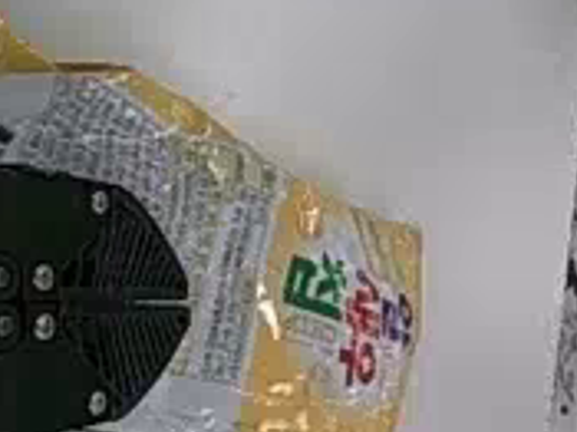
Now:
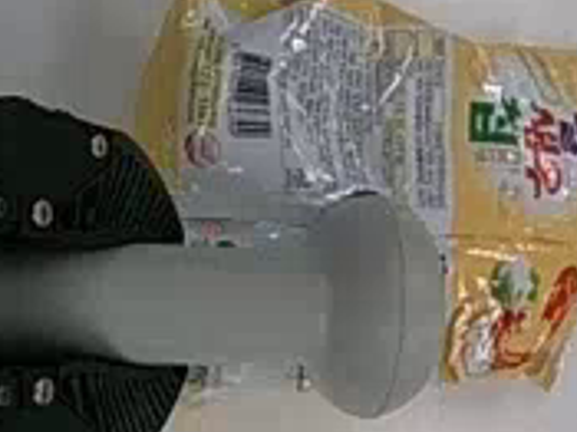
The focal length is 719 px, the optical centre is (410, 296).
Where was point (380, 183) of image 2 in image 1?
hidden
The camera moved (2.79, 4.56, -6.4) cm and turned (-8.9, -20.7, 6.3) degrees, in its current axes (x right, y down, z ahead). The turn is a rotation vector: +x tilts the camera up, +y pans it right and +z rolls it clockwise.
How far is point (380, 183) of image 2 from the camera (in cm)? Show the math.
In image 1: hidden, so can't triangulate
Depth ~ 29.2 cm
